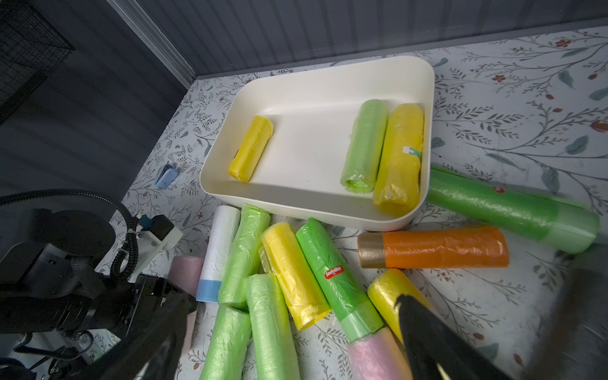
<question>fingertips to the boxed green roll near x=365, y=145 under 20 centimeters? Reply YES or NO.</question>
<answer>NO</answer>
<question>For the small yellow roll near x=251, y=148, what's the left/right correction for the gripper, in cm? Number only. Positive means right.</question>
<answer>-8.7</answer>
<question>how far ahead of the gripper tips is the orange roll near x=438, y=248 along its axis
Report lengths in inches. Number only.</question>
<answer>4.9</answer>
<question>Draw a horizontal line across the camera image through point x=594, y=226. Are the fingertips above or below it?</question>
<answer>below</answer>
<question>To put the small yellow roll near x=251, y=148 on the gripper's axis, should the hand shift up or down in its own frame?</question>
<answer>down</answer>
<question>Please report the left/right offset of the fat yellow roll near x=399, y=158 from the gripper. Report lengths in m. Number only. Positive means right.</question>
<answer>0.141</answer>
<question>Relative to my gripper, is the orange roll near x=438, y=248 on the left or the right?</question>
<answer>right</answer>
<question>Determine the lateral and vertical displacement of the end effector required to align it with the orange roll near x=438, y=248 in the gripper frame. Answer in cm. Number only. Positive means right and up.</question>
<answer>16.0, -7.7</answer>
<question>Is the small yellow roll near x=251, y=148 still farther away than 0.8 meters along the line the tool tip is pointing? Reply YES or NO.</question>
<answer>NO</answer>
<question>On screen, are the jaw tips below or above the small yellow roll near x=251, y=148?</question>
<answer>below</answer>
